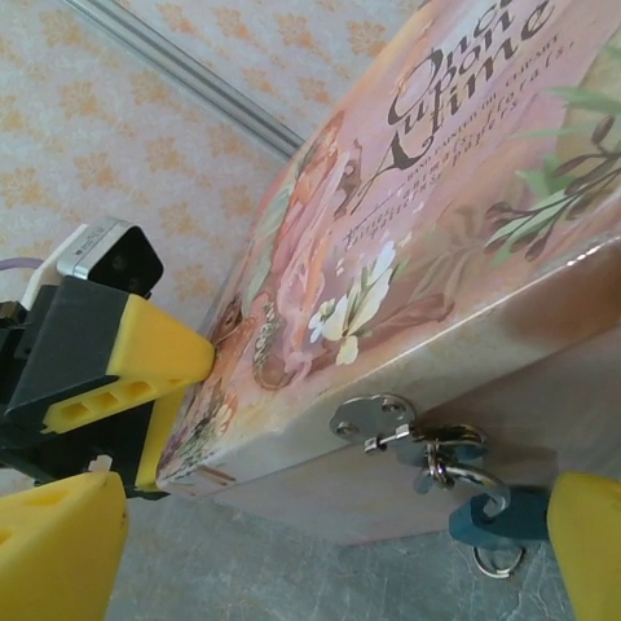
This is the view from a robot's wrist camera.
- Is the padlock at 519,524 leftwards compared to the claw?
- Nope
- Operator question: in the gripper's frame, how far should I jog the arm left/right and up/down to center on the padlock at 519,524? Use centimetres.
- The gripper should go 4.7 centimetres right and 3.4 centimetres down.
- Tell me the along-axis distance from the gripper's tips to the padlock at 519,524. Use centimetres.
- The padlock at 519,524 is 2.3 centimetres ahead.
